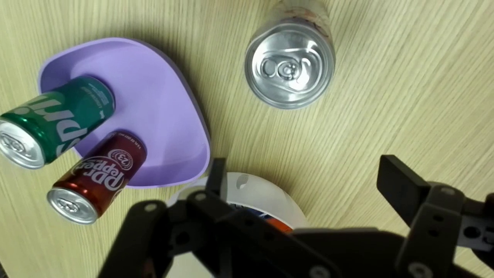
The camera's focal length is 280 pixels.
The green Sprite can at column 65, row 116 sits 0.27 m from the camera.
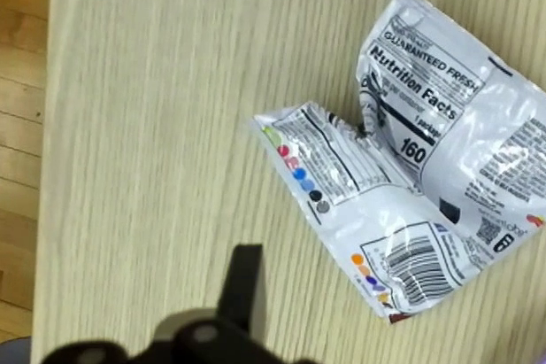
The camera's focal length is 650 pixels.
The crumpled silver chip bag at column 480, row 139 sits 0.27 m from the camera.
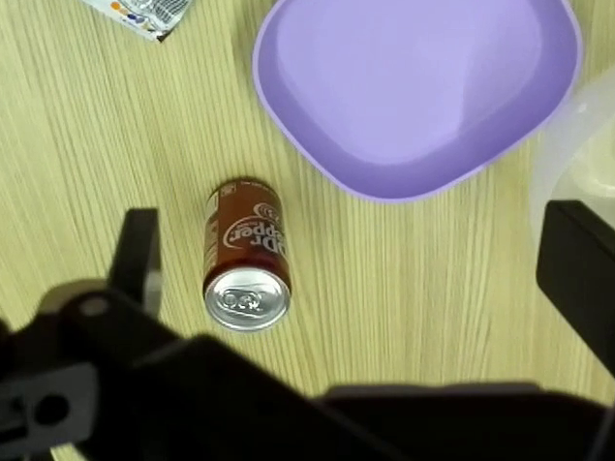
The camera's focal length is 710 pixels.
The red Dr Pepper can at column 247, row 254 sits 0.44 m from the camera.
